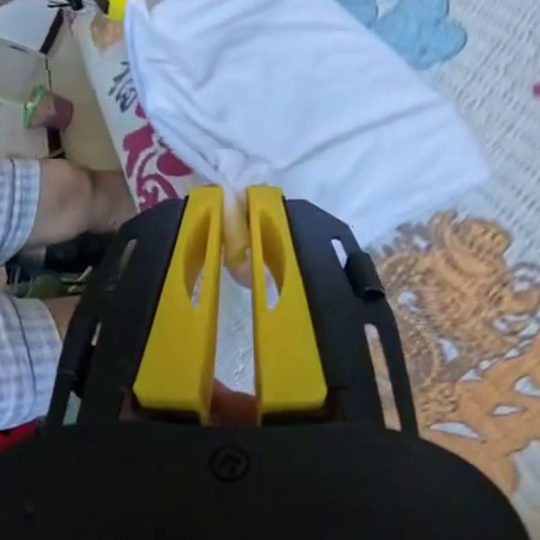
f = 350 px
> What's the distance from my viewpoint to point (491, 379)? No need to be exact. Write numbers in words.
One hundred seventy-six millimetres.
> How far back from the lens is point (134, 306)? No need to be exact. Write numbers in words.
Seventy-seven millimetres.
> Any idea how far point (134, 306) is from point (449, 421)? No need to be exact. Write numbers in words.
One hundred ninety-eight millimetres.
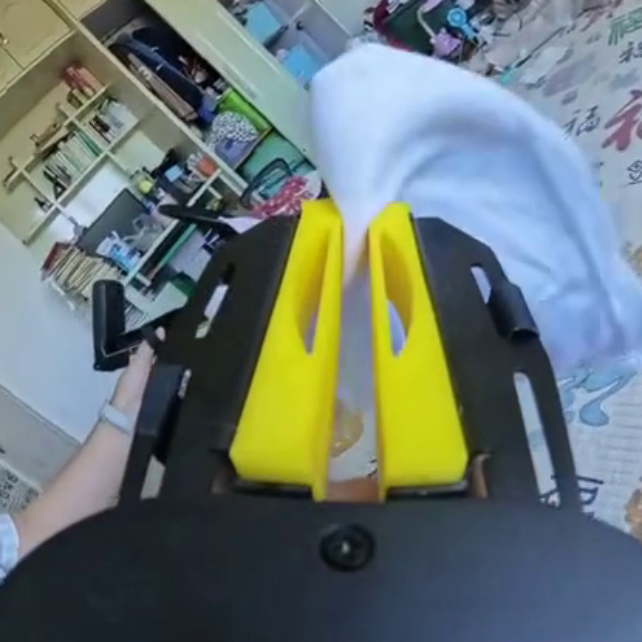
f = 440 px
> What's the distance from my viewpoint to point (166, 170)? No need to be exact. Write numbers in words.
Two thousand eight hundred thirteen millimetres.
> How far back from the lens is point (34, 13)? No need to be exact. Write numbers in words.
Two thousand thirty-one millimetres.
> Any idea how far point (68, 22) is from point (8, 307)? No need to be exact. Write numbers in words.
One thousand nine hundred forty-three millimetres.
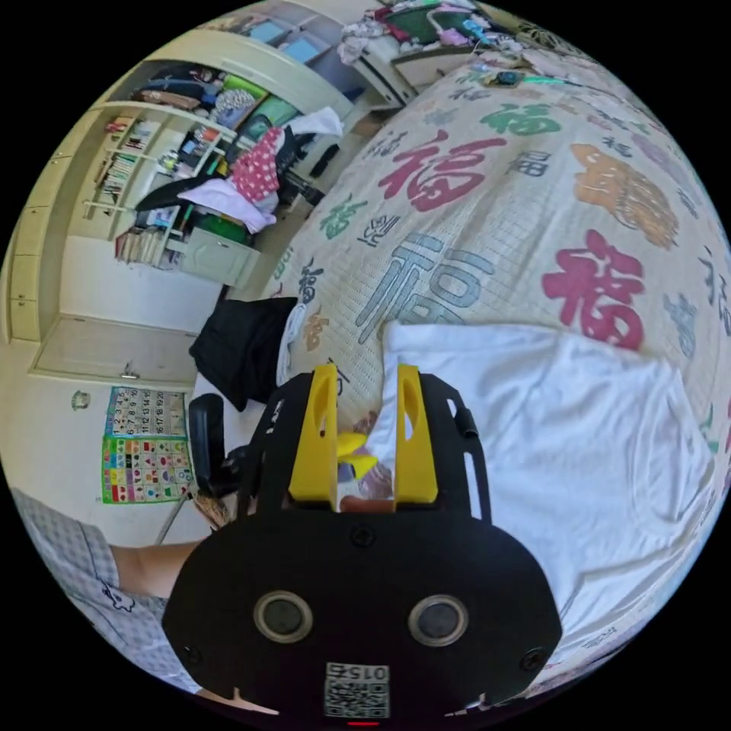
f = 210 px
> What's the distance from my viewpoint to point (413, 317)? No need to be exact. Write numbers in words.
Two hundred fifty-one millimetres.
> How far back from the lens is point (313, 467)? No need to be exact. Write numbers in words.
Sixty-six millimetres.
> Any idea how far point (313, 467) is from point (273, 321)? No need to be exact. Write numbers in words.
Three hundred forty-eight millimetres.
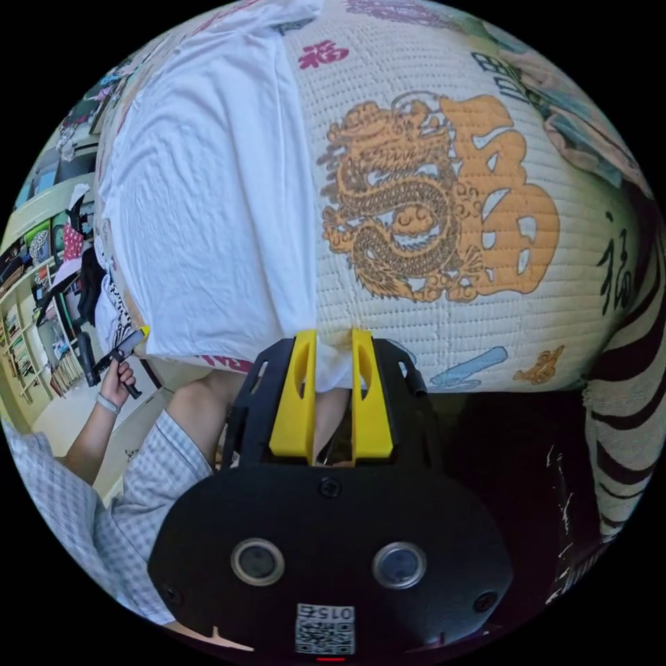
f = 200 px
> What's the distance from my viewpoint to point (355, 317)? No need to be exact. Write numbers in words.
One hundred sixty-six millimetres.
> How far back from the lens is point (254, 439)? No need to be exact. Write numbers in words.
Sixty-one millimetres.
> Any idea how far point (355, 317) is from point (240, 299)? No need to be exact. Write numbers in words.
One hundred twenty-nine millimetres.
